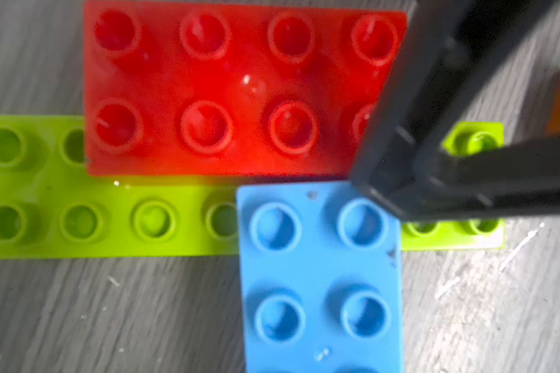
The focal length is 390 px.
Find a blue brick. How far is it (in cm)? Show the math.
Position in the image: (319, 240)
Edges: (245, 354), (403, 346)
Apparent span = sqrt((403 - 245)^2 + (354 - 346)^2) = 158 px
True span: about 3.1 cm
Distance = focal length * true span / apparent span = 390 * 3.1 / 158 = 7.7 cm
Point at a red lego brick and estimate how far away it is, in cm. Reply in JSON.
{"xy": [225, 88], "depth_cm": 7.9}
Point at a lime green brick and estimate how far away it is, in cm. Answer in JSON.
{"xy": [56, 213], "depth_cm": 9.0}
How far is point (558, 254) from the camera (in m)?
0.125
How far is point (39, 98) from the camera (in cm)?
10.9
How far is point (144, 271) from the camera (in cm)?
11.2
